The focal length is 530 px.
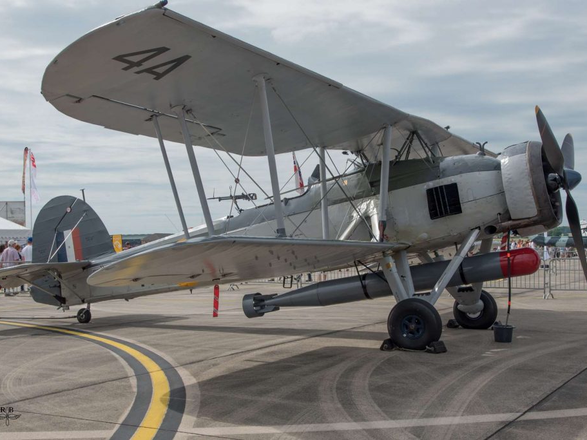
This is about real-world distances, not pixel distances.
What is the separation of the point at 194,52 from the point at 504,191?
4079 millimetres

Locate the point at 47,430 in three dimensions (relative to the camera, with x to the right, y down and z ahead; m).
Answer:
(-1.77, 1.52, 3.84)

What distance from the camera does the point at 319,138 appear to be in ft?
26.9

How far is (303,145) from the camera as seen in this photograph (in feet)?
28.6

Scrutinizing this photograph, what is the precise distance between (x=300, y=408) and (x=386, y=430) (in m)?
0.87

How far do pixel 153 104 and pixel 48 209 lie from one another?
21.1 ft

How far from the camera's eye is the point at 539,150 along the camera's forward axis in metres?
6.53

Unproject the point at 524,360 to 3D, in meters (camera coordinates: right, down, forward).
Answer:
(2.58, 1.57, 5.83)

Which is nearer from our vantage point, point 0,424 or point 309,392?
point 0,424

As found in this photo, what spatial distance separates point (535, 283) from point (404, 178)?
14457 mm

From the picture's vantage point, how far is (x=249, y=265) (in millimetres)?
5924

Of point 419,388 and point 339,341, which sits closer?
point 419,388

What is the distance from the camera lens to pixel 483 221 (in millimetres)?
6740

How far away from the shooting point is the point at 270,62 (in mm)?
5773

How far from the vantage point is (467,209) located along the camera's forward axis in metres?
6.78

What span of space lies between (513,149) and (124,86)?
480 cm

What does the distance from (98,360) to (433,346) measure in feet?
13.8

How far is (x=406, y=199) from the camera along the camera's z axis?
7218 mm

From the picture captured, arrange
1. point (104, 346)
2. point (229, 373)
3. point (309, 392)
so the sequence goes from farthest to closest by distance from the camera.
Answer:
point (104, 346)
point (229, 373)
point (309, 392)

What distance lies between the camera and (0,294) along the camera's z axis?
72.5 feet

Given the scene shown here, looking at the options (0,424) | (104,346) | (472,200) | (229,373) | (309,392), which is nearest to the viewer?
(0,424)

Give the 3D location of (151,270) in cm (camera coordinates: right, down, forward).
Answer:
(-139, 50, 520)
